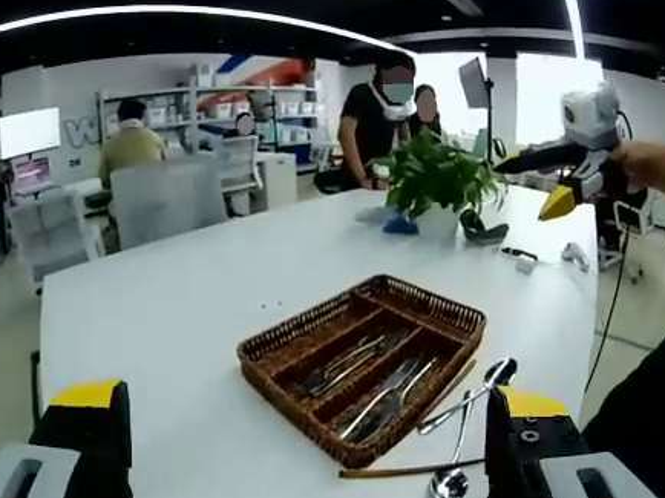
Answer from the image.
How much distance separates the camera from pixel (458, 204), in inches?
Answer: Depth: 34.2in.
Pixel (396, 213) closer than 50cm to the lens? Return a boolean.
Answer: false
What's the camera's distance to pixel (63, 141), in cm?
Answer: Approximately 314.7cm.
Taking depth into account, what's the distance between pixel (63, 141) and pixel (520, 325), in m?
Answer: 5.102m
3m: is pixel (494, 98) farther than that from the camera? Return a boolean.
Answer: true
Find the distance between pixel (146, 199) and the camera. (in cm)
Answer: 108.9cm or so.
